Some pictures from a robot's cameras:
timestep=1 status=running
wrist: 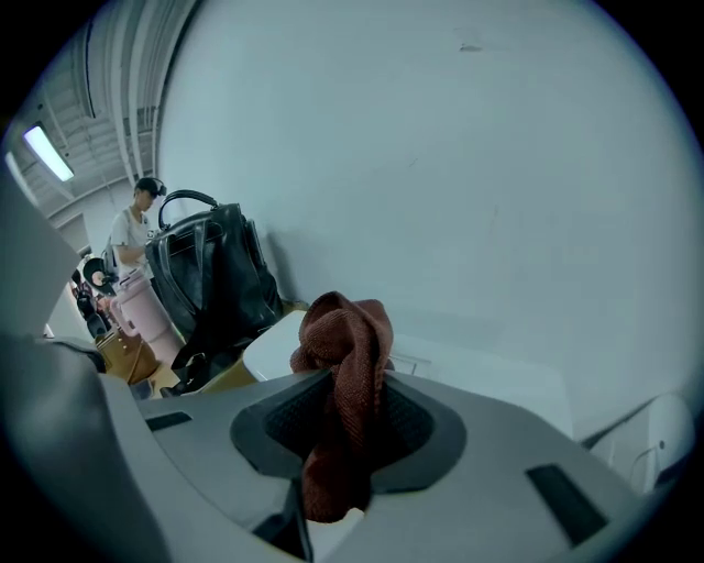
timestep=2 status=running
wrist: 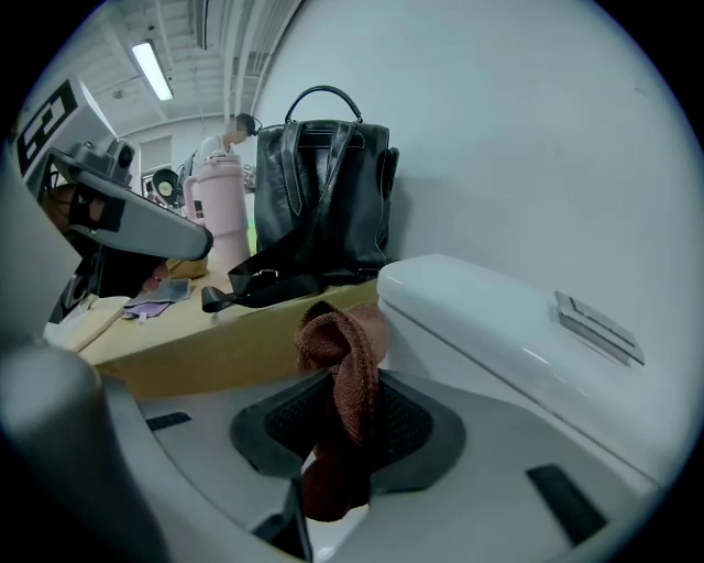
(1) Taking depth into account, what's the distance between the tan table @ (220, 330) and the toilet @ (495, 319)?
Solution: 279mm
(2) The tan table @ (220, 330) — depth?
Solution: 179mm
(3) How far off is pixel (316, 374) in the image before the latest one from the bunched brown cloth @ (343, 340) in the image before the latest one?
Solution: 28mm
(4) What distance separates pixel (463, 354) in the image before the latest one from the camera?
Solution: 139mm
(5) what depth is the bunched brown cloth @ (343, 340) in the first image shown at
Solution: 106mm
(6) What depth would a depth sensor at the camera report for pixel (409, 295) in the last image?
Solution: 123mm
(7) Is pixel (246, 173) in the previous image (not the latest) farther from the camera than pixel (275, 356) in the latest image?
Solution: yep
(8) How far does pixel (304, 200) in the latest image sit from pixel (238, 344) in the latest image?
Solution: 227mm
